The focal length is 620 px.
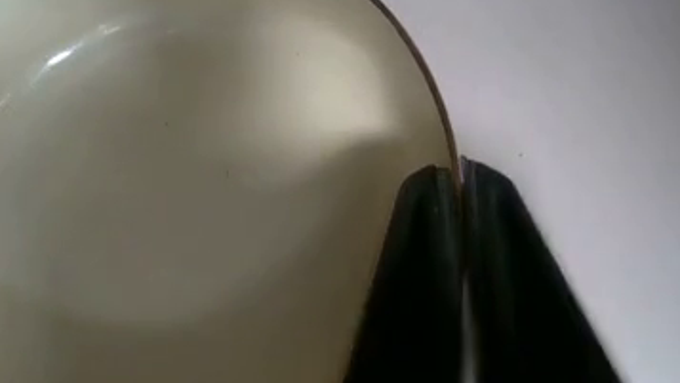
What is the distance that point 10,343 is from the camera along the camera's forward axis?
18.6 centimetres

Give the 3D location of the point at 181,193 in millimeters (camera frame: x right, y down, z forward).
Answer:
(-45, 1, 186)

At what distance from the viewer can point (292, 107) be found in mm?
175

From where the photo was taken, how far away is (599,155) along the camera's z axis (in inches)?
6.05

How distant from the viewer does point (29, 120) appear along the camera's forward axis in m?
0.192

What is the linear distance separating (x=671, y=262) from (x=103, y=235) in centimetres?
15.7

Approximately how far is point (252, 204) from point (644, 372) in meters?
0.115

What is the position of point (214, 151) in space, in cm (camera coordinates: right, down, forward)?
(-3.5, -1.1, 18.3)

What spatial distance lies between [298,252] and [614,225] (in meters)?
0.085

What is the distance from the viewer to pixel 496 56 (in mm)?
159

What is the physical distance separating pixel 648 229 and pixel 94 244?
0.506 ft

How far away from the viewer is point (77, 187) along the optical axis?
191mm

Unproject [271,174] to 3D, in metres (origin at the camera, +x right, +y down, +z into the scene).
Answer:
(-0.019, -0.005, 0.179)

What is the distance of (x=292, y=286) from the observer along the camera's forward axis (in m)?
0.176

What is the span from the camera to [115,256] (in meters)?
0.188

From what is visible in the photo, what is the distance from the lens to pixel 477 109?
0.159 meters

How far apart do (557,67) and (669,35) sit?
0.030 meters

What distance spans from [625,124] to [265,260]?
10.4 cm
